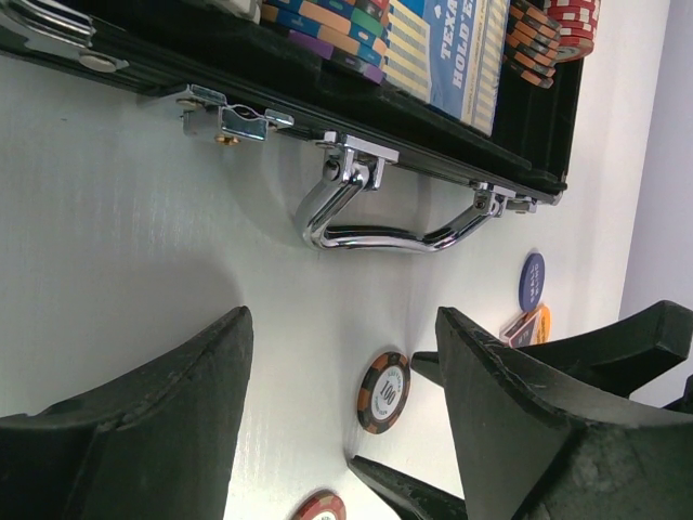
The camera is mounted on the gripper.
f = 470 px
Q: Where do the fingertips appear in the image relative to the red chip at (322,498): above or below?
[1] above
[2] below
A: [1] above
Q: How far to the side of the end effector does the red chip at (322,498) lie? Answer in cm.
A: left: 1.0 centimetres
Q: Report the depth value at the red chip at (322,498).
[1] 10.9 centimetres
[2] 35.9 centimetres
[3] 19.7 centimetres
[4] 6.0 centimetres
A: [3] 19.7 centimetres
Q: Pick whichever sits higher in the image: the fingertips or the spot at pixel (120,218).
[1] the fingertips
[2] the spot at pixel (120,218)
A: [2] the spot at pixel (120,218)
